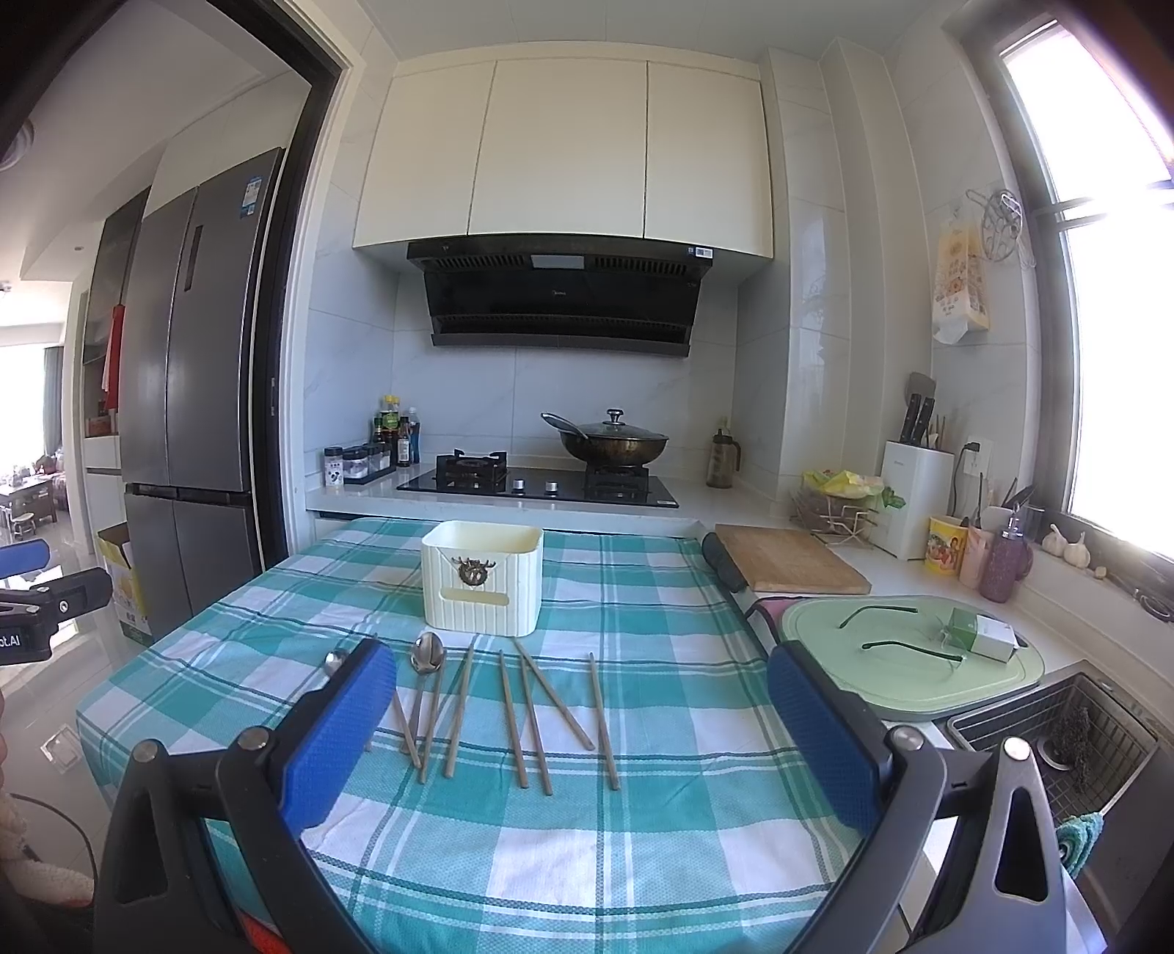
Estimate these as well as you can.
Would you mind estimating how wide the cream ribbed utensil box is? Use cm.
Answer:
16.2 cm.
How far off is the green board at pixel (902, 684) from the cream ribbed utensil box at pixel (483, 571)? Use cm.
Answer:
52.5 cm.
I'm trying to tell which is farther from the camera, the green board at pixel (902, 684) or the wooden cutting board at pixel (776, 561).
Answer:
The wooden cutting board.
